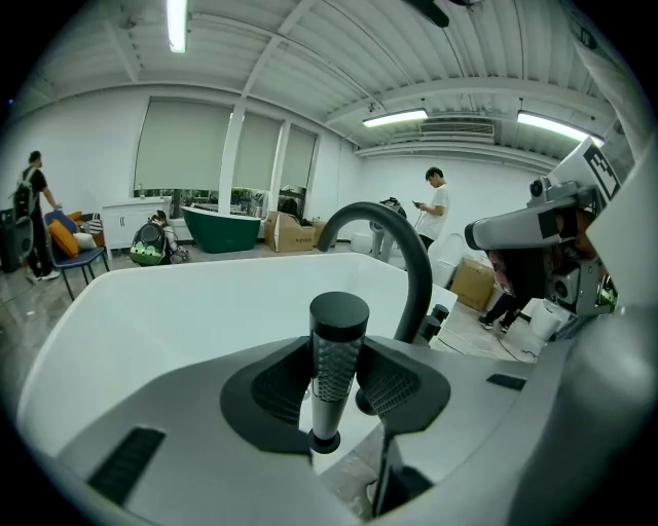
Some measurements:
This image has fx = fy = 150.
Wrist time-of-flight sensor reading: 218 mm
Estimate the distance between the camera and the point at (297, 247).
9.0 feet
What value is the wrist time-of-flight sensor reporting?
The wrist time-of-flight sensor is reporting 218 mm.
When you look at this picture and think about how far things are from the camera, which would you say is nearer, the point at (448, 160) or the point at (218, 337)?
the point at (218, 337)
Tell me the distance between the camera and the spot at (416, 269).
0.4 feet
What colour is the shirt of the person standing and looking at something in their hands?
The person's shirt is white.
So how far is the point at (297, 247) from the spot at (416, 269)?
8.8 feet
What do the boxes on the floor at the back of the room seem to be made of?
They seem to be made of cardboard.
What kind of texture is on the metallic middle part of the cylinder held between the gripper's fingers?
A bumpy, knurled texture
